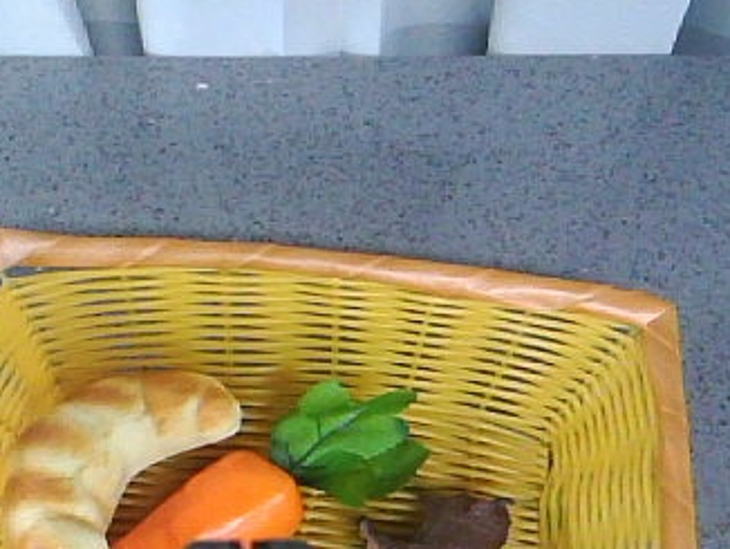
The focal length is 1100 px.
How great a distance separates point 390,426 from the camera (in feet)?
1.43

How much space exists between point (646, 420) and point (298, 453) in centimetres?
13.2

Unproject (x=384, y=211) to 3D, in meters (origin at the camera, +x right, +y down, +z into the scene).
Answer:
(0.009, -0.030, 0.541)

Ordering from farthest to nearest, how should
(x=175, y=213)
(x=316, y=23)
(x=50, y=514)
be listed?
(x=316, y=23) > (x=175, y=213) > (x=50, y=514)

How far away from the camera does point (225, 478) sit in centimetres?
41.8

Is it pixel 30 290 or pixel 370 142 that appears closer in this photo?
pixel 30 290

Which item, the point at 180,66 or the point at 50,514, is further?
the point at 180,66

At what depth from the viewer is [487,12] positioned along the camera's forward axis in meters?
0.61

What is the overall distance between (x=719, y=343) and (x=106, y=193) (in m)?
0.29

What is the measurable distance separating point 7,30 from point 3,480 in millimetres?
254

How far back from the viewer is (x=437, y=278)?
45.0 cm

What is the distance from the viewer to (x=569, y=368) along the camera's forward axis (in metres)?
0.46

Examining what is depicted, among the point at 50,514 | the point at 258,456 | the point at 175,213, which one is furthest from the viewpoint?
the point at 175,213

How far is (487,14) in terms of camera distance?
60.8cm

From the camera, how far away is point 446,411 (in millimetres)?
473

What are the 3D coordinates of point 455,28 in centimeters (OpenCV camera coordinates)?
(4.8, -13.2, 61.7)

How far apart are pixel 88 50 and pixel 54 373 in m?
0.21

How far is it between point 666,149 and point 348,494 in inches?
9.95

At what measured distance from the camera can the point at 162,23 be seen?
570mm

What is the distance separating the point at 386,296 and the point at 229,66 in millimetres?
194

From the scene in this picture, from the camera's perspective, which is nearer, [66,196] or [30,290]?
[30,290]

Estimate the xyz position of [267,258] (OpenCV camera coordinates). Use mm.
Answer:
(-39, -6, 445)

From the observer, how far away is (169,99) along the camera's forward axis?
0.57m
